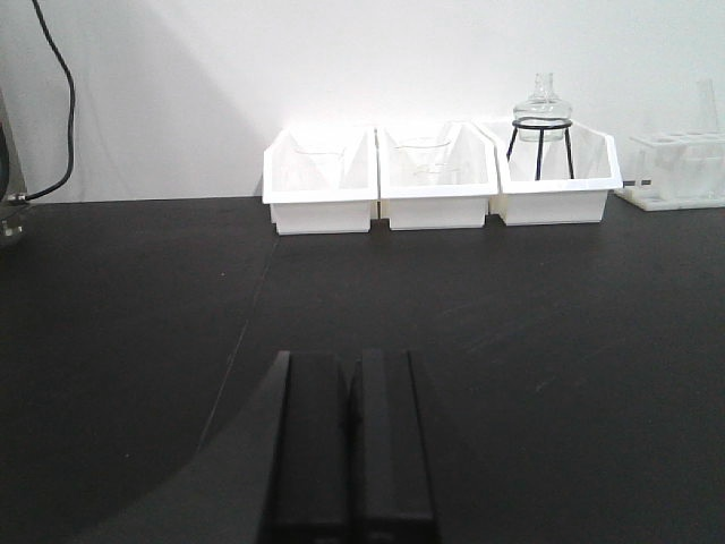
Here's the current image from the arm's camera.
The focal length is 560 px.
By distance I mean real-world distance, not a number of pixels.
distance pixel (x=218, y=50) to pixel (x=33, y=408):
61.5 centimetres
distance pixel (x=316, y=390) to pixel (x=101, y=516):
29.6 centimetres
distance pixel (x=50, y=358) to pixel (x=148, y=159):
50.9 centimetres
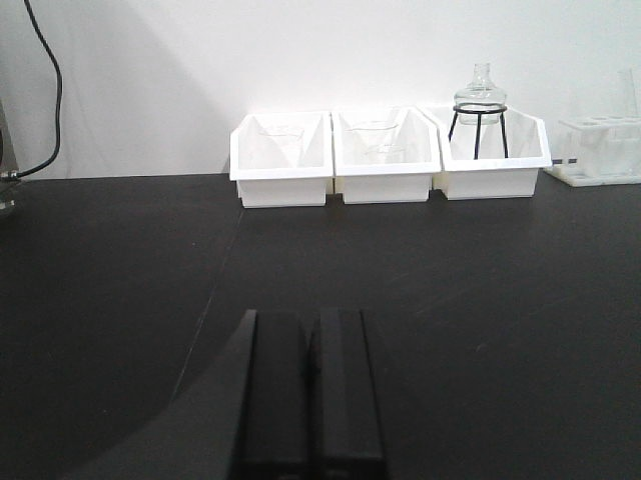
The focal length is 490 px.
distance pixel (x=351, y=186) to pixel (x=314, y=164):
8.3 centimetres
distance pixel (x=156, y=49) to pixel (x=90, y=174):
27.3 centimetres
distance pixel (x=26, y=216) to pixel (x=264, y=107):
42.9 centimetres
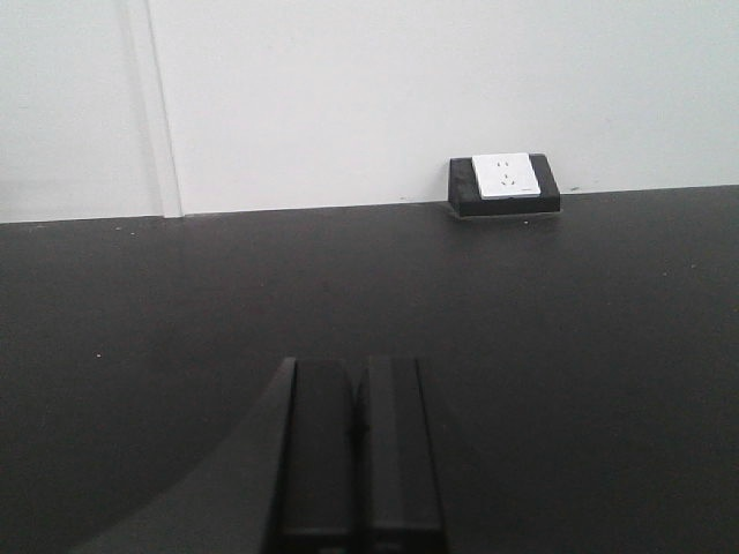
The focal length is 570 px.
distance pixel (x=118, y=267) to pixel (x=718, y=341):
61.3 centimetres
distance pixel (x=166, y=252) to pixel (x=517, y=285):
42.4 centimetres
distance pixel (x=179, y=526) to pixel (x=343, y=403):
3.9 centimetres
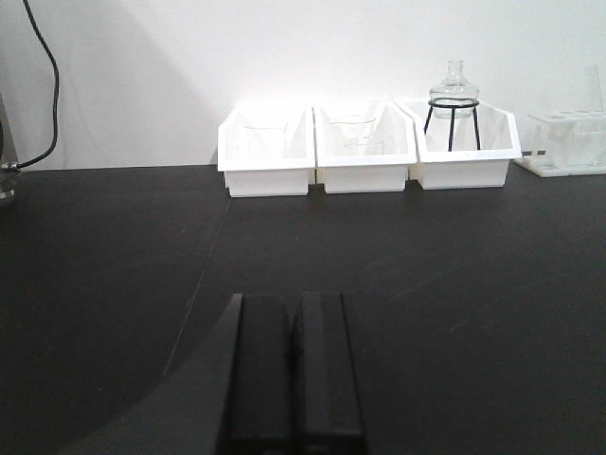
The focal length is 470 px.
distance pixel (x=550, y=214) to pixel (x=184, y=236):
49.1 centimetres
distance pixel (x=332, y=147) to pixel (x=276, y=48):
23.6 centimetres
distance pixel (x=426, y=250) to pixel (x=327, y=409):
49.7 centimetres
